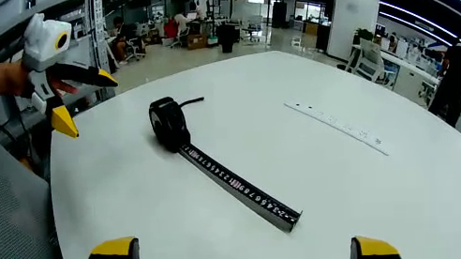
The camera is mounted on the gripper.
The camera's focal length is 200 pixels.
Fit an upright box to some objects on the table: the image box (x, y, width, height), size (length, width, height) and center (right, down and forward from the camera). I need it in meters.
1. black tape measure: [149, 98, 152, 134], [0.287, 0.065, 0.079], [-0.021, 0.035, 0.287] m

